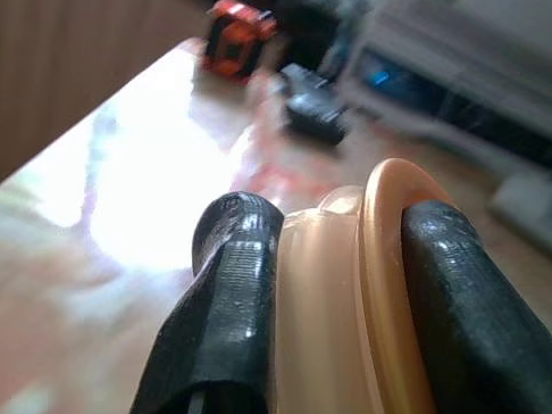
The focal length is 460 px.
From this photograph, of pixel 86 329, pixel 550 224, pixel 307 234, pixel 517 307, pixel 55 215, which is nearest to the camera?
pixel 517 307

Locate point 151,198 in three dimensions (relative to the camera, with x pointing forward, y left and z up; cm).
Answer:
(30.8, 8.1, 0.6)

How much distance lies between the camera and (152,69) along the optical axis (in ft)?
1.62

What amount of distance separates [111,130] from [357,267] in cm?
32.1

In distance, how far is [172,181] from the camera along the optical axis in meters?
0.34

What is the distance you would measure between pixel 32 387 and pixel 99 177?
0.494 ft

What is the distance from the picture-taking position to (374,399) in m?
0.06

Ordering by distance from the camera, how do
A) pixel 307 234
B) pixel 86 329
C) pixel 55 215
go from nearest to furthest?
pixel 307 234 < pixel 86 329 < pixel 55 215

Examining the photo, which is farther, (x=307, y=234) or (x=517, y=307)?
(x=307, y=234)

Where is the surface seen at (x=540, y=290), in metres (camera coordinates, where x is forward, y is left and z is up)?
(0.448, -0.266, -0.085)

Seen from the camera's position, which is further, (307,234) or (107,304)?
(107,304)

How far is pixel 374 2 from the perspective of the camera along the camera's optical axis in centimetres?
77.2

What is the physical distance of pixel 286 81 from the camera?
1.912 feet

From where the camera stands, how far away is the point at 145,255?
261 millimetres

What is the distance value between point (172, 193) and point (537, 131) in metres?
0.75

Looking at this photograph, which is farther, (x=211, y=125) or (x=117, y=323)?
(x=211, y=125)

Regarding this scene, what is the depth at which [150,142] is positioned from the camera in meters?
0.37

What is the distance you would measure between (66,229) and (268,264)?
212 mm

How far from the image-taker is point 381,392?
0.211 ft

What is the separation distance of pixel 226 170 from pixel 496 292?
329 mm

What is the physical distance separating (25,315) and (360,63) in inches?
27.39

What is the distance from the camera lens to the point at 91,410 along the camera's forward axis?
0.18 meters

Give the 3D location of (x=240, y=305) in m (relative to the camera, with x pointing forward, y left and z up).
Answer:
(0.063, 0.005, -0.013)
